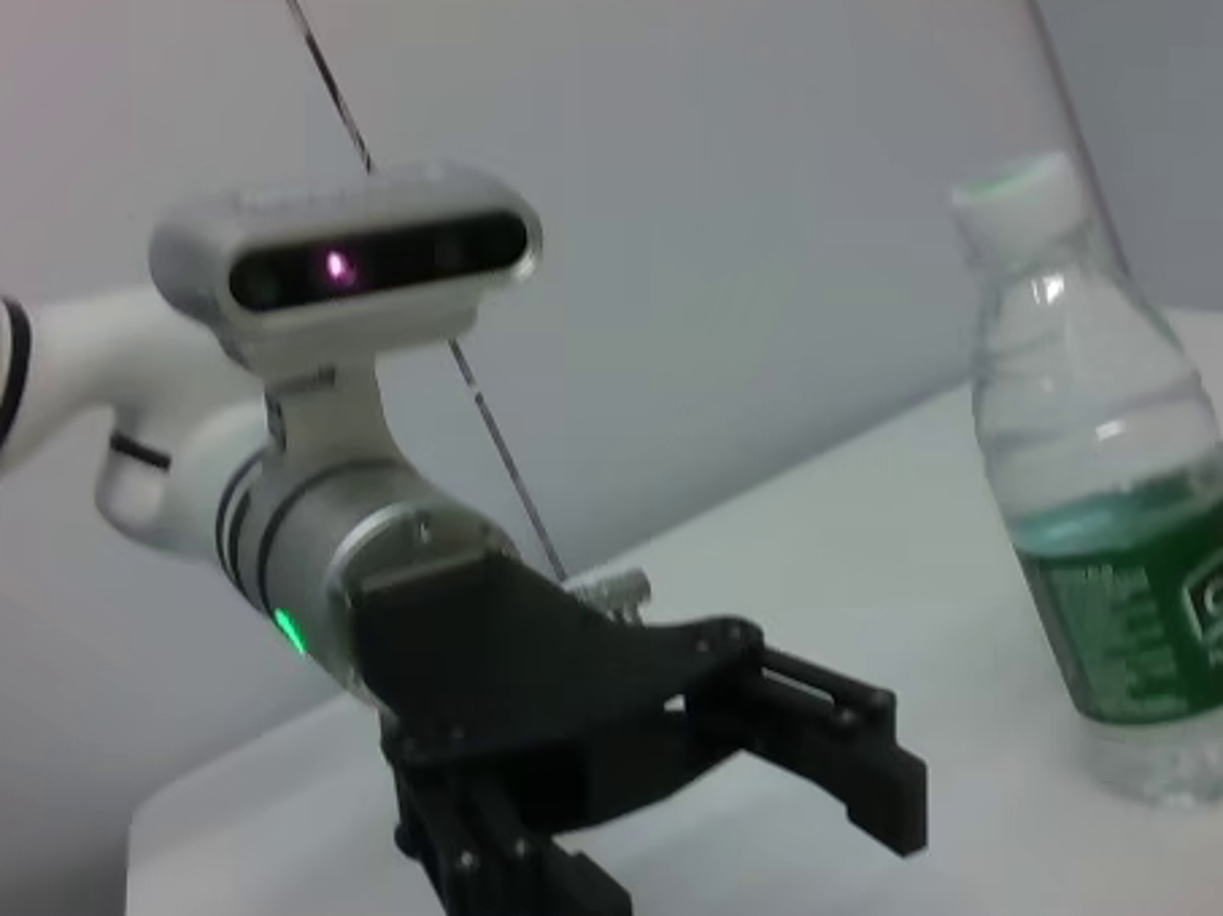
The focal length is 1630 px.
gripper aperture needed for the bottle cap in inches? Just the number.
0.8

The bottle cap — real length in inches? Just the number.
1.2

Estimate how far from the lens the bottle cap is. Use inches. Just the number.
15.7

